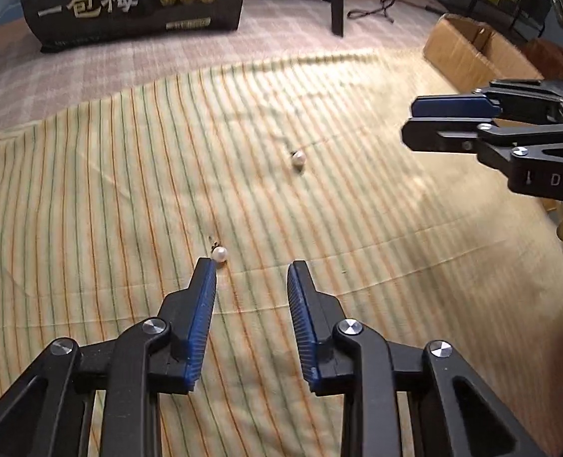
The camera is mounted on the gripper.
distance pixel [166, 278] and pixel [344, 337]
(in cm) about 11.0 centimeters
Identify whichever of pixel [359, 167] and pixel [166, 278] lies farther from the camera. pixel [359, 167]
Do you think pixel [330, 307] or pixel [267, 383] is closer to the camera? pixel [330, 307]
